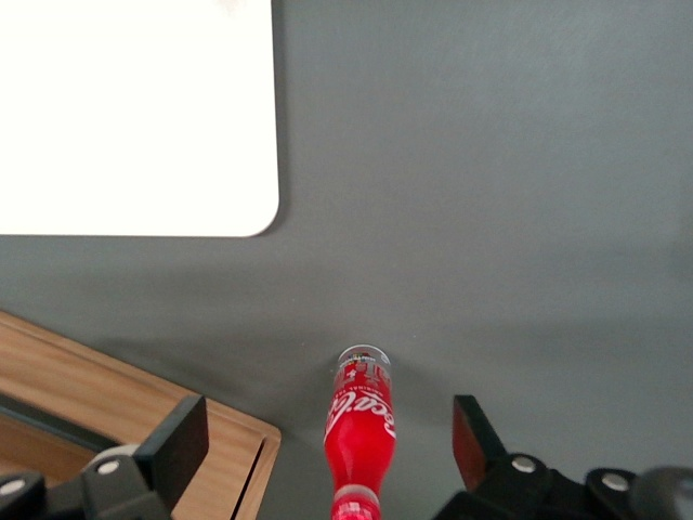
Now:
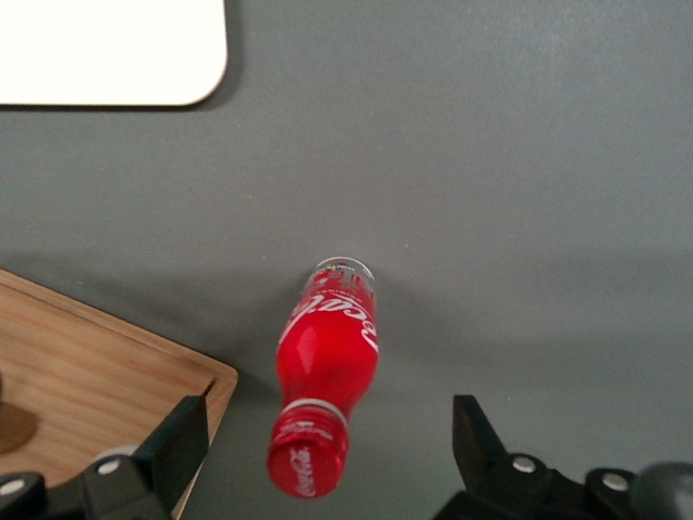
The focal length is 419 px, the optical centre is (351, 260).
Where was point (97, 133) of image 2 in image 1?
[176, 251]
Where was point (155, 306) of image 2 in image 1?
[216, 379]
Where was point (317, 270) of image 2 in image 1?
[346, 358]
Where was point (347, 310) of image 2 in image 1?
[373, 408]
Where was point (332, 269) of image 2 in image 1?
[358, 360]
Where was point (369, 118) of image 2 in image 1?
[388, 241]
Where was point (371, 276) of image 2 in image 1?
[388, 361]
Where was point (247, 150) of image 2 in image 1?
[292, 264]
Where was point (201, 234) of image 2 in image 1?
[254, 326]
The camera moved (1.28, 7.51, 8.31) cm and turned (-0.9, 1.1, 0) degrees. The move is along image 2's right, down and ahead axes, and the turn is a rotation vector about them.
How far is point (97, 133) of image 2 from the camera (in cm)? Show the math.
In image 1: (176, 251)
Lens distortion: small
Corrected for the turn = (176, 251) rotated by (0.9, -1.1, 0) degrees = (166, 244)
Shift in y = 244 - 133 = 111 px
Pixels from centre = 244 - 260 = -16 px
Depth = (focal length * move down - pixels from centre * move ahead) / shift = (419 * 7.51 - (-16) * 8.31) / 111 = (3146.69 - (-132.96)) / 111 = 3279.65 / 111 = 29.5 cm
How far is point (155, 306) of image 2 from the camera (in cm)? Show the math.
In image 1: (216, 379)
Lens distortion: small
Corrected for the turn = (216, 379) rotated by (0.9, -1.1, 0) degrees = (208, 373)
Shift in y = 373 - 306 = 67 px
Pixels from centre = 373 - 260 = 113 px
Depth = (focal length * move down - pixels from centre * move ahead) / shift = (419 * 7.51 - 113 * 8.31) / 67 = (3146.69 - 939.03) / 67 = 2207.66 / 67 = 33.0 cm
